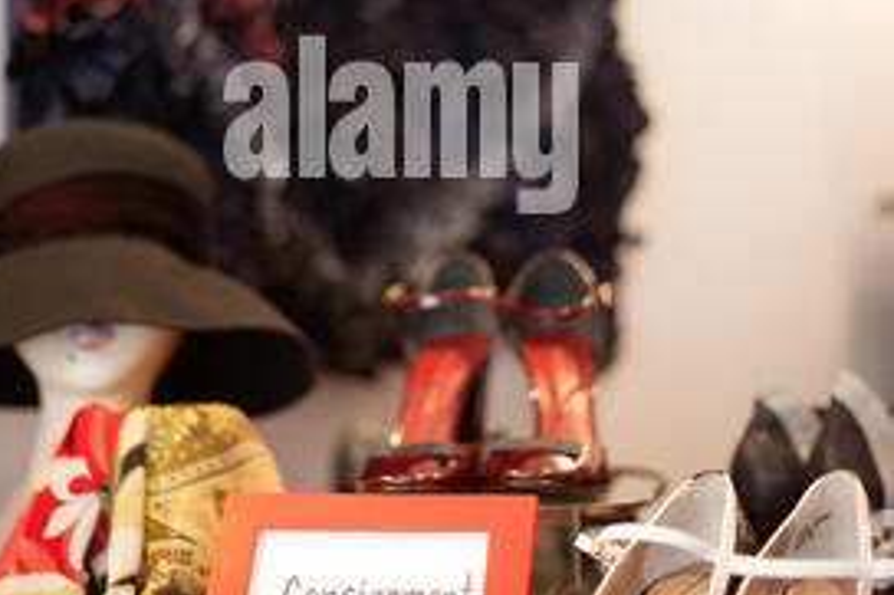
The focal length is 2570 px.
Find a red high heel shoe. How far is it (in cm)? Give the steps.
Pixel: (442, 382)
Endpoints: (419, 491), (465, 254)
Span in the image = √((465 − 419)² + (491 − 254)²) = 241 px
True span ≈ 19.0 cm
Depth = focal length × true span / span in the image = 2570 × 19.0 / 241 = 202.6 cm
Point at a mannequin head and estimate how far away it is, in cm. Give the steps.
Pixel: (100, 363)
Endpoints: (24, 363), (172, 353)
Span in the image = √((172 − 24)² + (363 − 353)²) = 148 px
True span ≈ 10.8 cm
Depth = focal length × true span / span in the image = 2570 × 10.8 / 148 = 187.5 cm
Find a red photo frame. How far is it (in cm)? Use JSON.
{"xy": [366, 547], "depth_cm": 150.8}
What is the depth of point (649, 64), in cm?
269.5
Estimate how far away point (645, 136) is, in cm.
266.5
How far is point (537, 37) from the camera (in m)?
2.509
